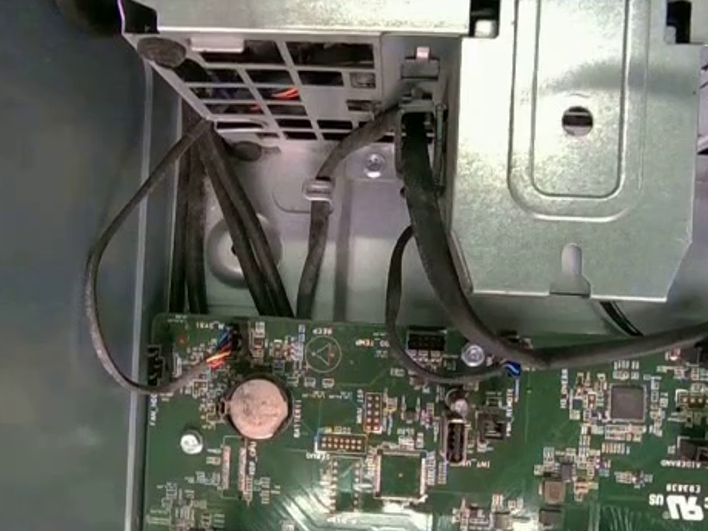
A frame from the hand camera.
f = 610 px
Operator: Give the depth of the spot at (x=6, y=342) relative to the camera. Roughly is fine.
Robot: 14 cm
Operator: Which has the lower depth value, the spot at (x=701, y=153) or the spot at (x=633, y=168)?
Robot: The spot at (x=633, y=168)
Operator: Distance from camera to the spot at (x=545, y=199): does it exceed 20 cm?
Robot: No
